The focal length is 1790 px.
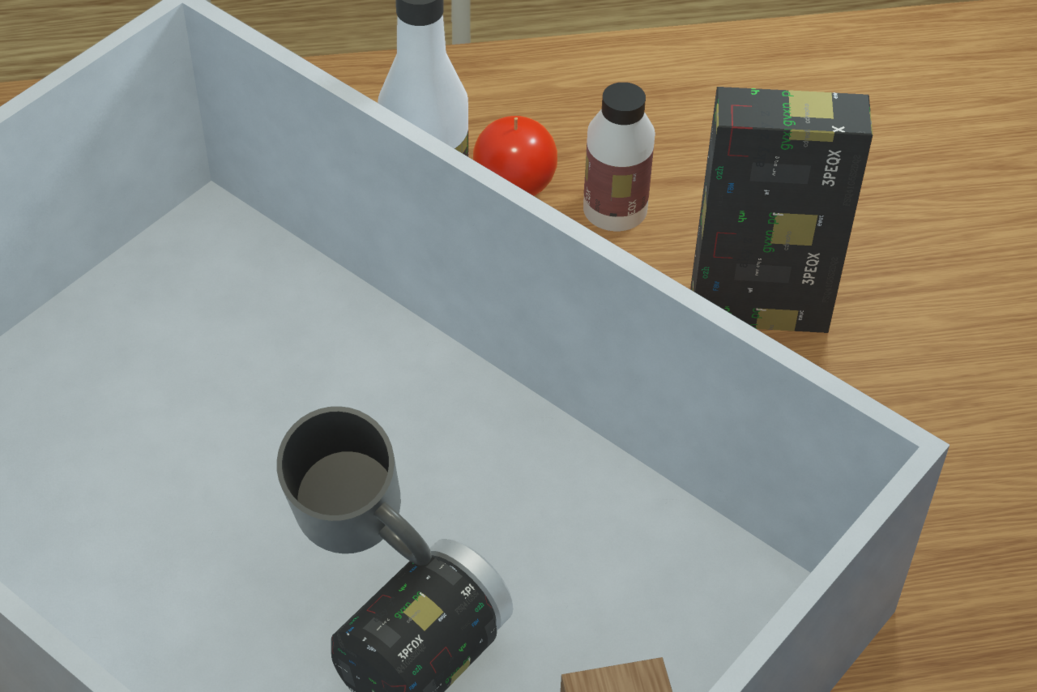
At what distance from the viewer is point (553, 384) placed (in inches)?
46.63

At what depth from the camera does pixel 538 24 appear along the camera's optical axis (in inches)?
109.94

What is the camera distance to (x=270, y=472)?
116.0 cm

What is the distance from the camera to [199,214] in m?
1.310

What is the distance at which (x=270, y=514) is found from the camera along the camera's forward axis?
3.738ft

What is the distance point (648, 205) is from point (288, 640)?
0.442 m

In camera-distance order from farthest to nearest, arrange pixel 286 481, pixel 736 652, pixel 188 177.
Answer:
pixel 188 177
pixel 736 652
pixel 286 481

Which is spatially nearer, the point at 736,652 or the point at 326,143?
the point at 736,652

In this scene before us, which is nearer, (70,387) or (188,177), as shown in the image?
(70,387)

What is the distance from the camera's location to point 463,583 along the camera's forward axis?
1030mm

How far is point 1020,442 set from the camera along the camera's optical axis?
1189mm

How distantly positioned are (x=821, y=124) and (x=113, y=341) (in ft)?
1.639

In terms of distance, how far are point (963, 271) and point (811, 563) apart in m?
0.293

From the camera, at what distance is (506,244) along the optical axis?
1.120m

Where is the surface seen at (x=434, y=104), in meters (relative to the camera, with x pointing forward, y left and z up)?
(1.165, 0.055, 0.157)

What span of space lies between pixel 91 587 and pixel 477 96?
1.673 ft

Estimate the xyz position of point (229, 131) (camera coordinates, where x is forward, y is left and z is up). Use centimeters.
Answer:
(126.9, 20.4, 15.2)
